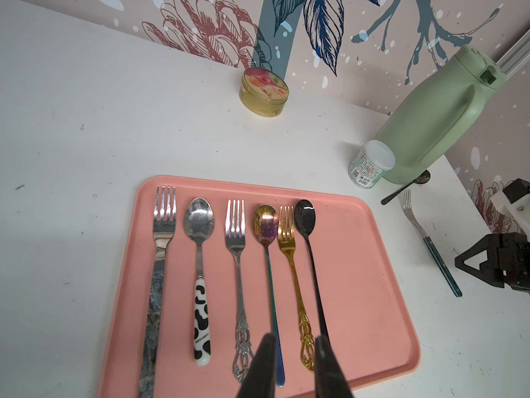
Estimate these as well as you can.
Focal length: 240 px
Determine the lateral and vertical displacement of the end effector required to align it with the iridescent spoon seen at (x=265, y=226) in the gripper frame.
Aligning the claw with the iridescent spoon seen at (x=265, y=226) in the gripper frame takes 46 millimeters left and 85 millimeters down.

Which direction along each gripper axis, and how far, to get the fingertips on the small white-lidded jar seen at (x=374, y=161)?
It's 146 millimeters right, 42 millimeters down and 381 millimeters forward in the gripper's frame.

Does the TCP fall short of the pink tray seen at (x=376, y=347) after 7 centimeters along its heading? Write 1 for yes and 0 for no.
1

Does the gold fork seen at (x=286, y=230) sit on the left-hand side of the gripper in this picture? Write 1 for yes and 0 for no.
1

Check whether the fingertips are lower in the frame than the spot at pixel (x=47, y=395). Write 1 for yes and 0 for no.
0.

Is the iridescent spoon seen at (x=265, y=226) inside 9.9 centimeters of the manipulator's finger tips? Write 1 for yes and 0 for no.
0

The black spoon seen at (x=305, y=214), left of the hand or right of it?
Pretty sure it's right.

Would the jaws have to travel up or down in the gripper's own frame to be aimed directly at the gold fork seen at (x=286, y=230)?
In the gripper frame, pointing straight at the gold fork seen at (x=286, y=230) requires the gripper to move down.

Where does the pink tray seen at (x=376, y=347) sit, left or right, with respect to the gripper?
The pink tray seen at (x=376, y=347)? right.

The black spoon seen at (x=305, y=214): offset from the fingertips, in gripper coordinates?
Using the gripper's own axes, the move from the fingertips to the black spoon seen at (x=305, y=214) is 13 millimeters right, 89 millimeters down and 269 millimeters forward.

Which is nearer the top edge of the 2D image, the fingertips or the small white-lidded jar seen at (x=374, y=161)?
The small white-lidded jar seen at (x=374, y=161) is closer to the top edge than the fingertips.

